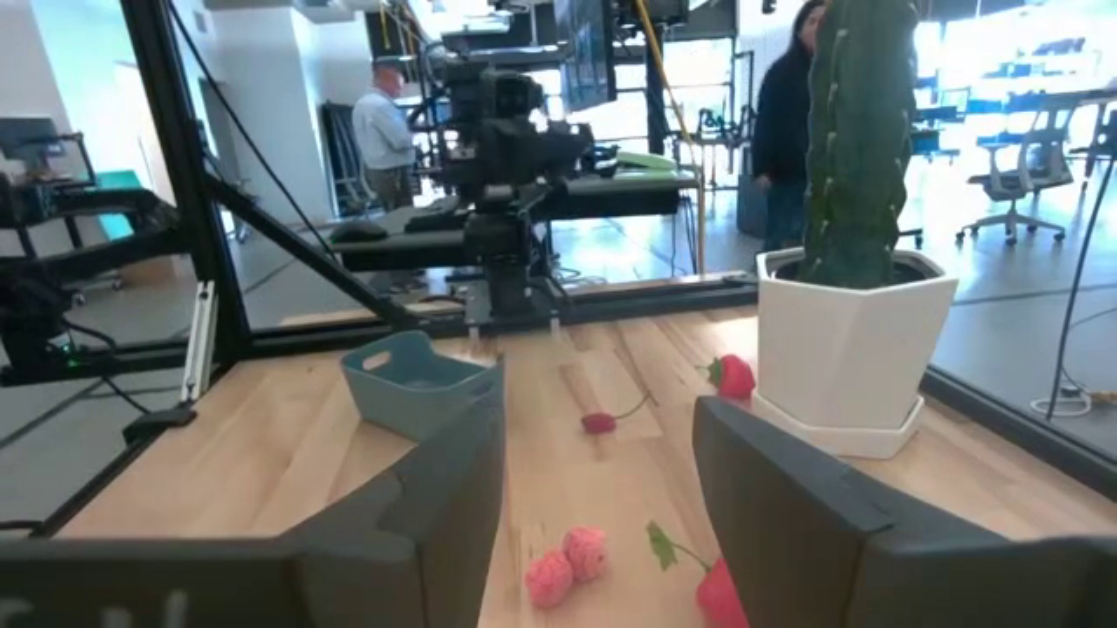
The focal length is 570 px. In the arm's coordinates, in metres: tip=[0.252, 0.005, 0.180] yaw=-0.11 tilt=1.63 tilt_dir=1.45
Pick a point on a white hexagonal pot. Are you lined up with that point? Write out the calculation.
White hexagonal pot: at (847, 339)
Where the gripper would land if it went straight down: below the image
Error right in the image ≈ 0.186 m
Error up in the image ≈ 0.272 m
Image right, in the arm's axes = (cos(yaw), sin(yaw)) = (cos(-0.11), sin(-0.11)) = (0.994, -0.110)
Image up, in the arm's axes = (-sin(yaw), cos(yaw)) = (0.110, 0.994)
Move = error right × image right + error up × image up = 0.186 × (0.994, -0.110) + 0.272 × (0.110, 0.994) = (0.215, 0.250) m
Target = tip + move = (0.252, 0.005) + (0.215, 0.250) = (0.467, 0.255) m
Length of the move = √(0.215² + 0.250²) = 0.330 m
Lined up (within 0.02 m)? 0.330 ≥ 0.02, so no
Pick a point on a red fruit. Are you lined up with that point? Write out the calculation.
Red fruit: at (716, 593)
Where the gripper would land if it went straight down: below the image
Error right in the image ≈ 0.058 m
Error up in the image ≈ 0.135 m
Image right, in the arm's axes = (cos(yaw), sin(yaw)) = (cos(-0.11), sin(-0.11)) = (0.994, -0.110)
Image up, in the arm's axes = (-sin(yaw), cos(yaw)) = (0.110, 0.994)
Move = error right × image right + error up × image up = 0.058 × (0.994, -0.110) + 0.135 × (0.110, 0.994) = (0.073, 0.128) m
Target = tip + move = (0.252, 0.005) + (0.073, 0.128) = (0.325, 0.133) m
Length of the move = √(0.073² + 0.128²) = 0.147 m
Lined up (within 0.02 m)? 0.147 ≥ 0.02, so no
